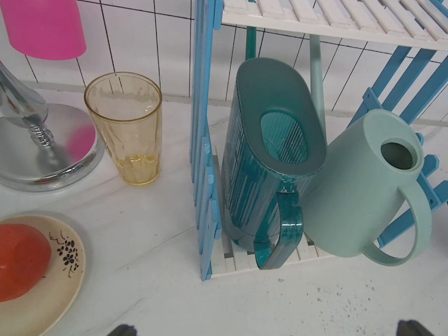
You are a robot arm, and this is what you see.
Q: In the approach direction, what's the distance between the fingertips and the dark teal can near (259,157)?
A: 15.8 cm.
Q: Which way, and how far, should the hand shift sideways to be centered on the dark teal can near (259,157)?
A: Right by 0.4 cm.
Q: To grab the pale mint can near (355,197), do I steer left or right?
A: Right.
